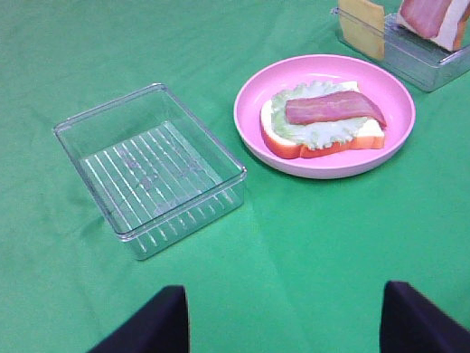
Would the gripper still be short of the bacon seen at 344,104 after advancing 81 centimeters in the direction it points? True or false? False
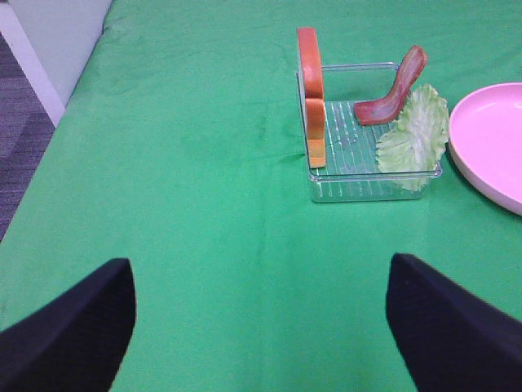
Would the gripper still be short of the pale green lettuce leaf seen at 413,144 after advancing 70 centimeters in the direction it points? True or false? False
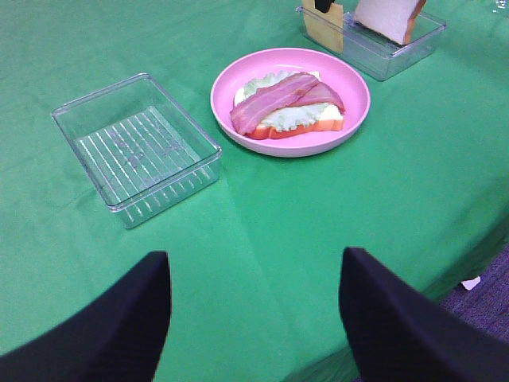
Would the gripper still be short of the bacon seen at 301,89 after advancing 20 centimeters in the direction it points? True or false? True
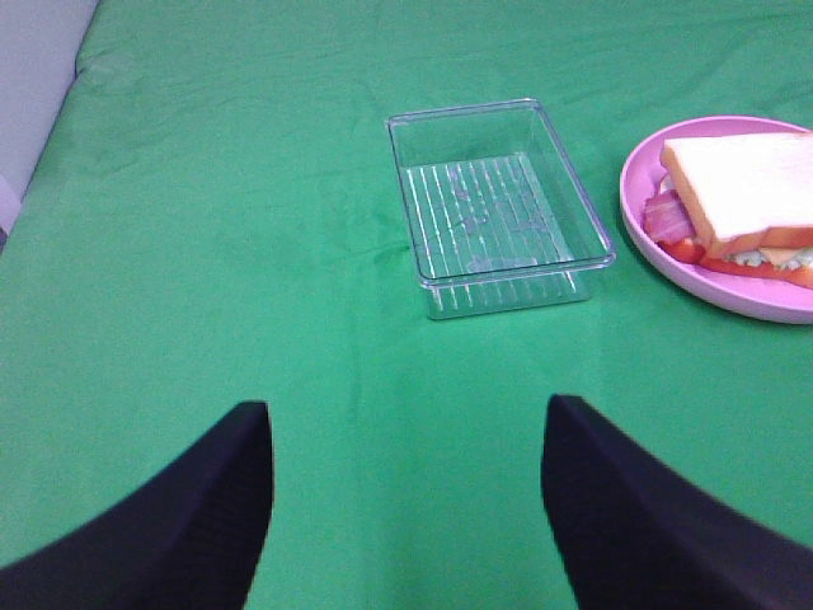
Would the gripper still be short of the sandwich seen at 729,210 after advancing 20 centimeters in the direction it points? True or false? True
